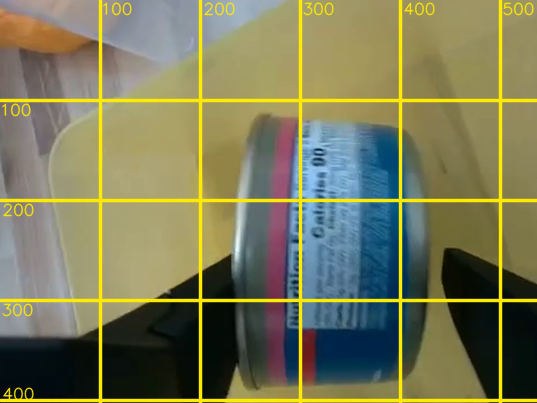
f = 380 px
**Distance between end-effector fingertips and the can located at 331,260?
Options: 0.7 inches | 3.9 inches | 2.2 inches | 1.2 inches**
1.2 inches

